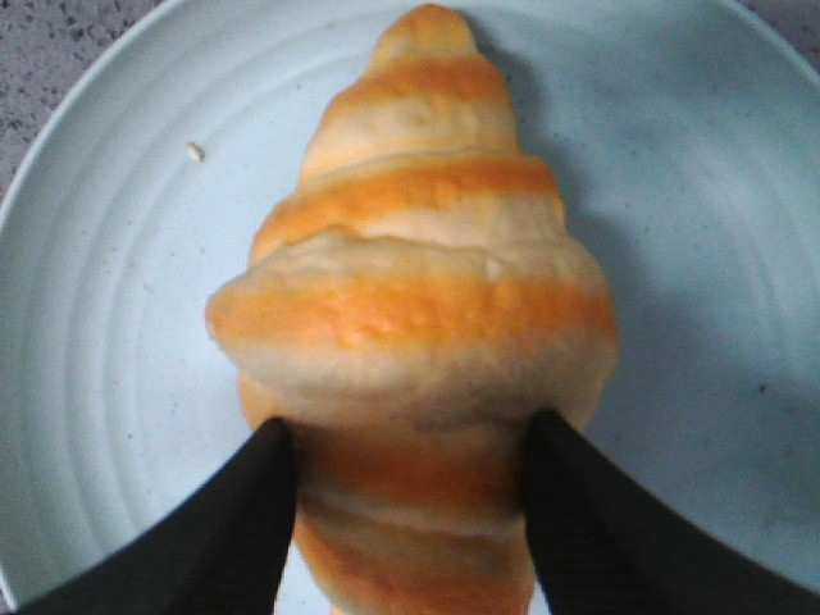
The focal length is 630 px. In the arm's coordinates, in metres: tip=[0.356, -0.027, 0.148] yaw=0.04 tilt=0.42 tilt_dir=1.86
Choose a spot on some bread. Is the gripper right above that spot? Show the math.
Bread: at (415, 320)
Going straight down, the gripper lands at: (418, 464)
Gap right in the image ≈ 0.002 m
Gap up in the image ≈ 0.027 m
Image right, in the arm's axes = (cos(yaw), sin(yaw)) = (cos(0.04), sin(0.04)) = (0.999, 0.040)
Image up, in the arm's axes = (-sin(yaw), cos(yaw)) = (-0.040, 0.999)
Move = gap right × image right + gap up × image up = 0.002 × (0.999, 0.040) + 0.027 × (-0.040, 0.999) = (0.001, 0.027) m
Goal = tip + move = (0.356, -0.027) + (0.001, 0.027) = (0.357, 0.000) m
Length of the move = √(0.001² + 0.027²) = 0.027 m
Lined up (within 0.02 m)? 0.027 ≥ 0.02, so no
